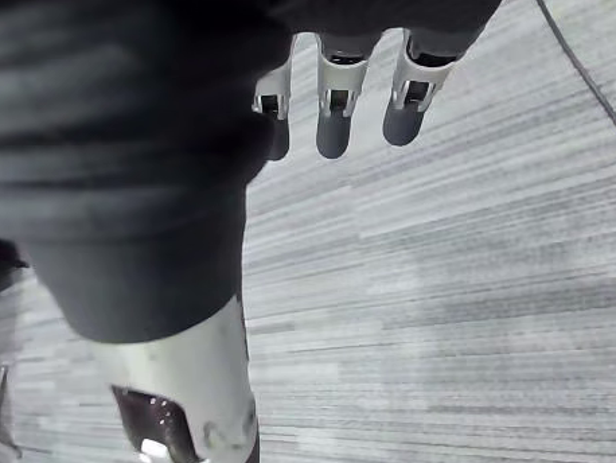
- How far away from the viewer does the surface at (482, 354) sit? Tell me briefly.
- About 583mm.
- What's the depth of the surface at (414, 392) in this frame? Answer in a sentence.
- Its depth is about 628mm.
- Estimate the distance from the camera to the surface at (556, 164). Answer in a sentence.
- The depth is 555mm.
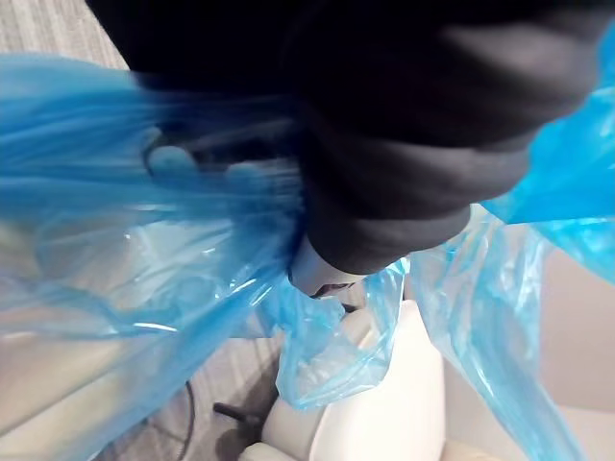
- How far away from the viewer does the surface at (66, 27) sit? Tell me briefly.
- About 521mm.
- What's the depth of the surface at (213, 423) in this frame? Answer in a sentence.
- Its depth is about 686mm.
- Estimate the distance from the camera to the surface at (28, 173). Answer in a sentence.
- The depth is 118mm.
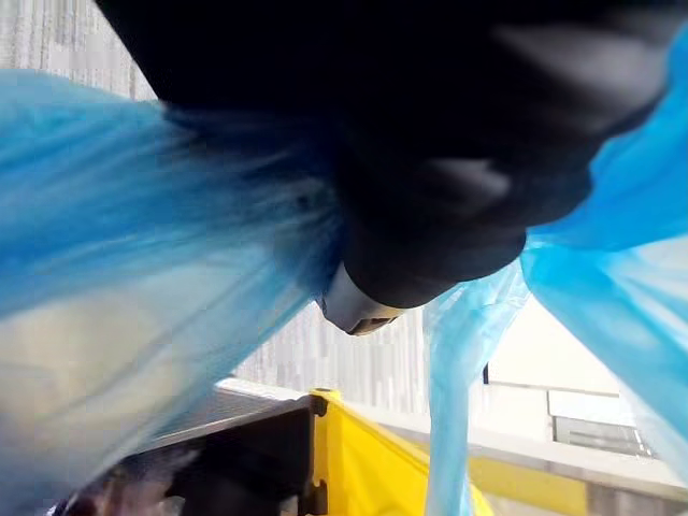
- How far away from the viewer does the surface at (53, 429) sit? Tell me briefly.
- About 111mm.
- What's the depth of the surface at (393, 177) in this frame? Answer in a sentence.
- Its depth is about 61mm.
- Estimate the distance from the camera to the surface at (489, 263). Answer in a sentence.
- The depth is 75mm.
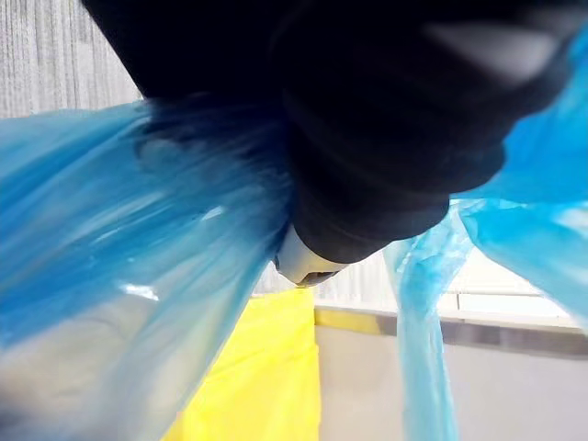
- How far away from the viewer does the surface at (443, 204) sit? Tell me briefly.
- About 70mm.
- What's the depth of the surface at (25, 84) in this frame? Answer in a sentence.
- Its depth is about 482mm.
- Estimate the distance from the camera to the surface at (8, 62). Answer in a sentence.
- The depth is 462mm.
